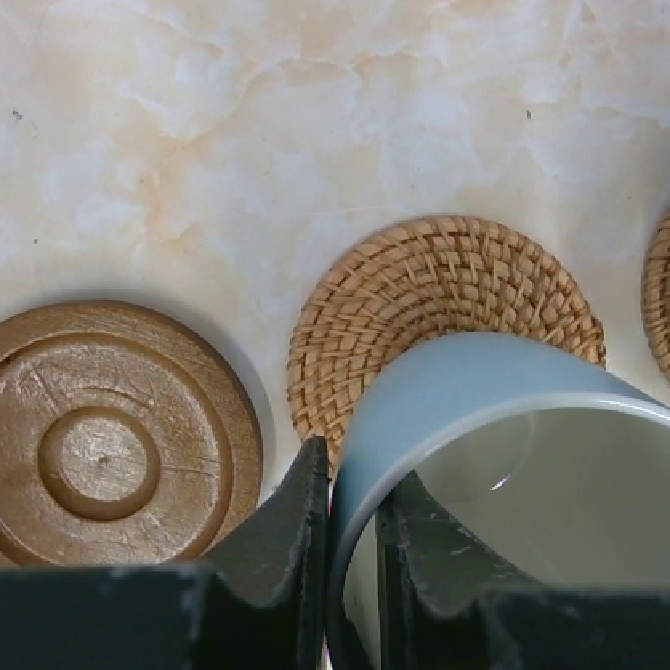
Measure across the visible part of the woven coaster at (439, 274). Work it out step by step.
True size ~ 9.6 cm
Opposite edges: (288, 370), (566, 271)
Apparent size = sqrt((566 - 288)**2 + (370 - 271)**2) = 295 px
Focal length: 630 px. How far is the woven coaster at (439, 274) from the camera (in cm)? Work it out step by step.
Distance from the camera = focal length * true size / apparent size = 630 * 9.6 / 295 = 20.5 cm
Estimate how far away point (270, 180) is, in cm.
19.8
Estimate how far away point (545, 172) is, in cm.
20.1
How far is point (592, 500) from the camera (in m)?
0.170
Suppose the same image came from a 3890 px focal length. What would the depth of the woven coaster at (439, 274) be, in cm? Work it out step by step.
Distance from the camera = focal length * true size / apparent size = 3890 * 9.6 / 295 = 126.6 cm
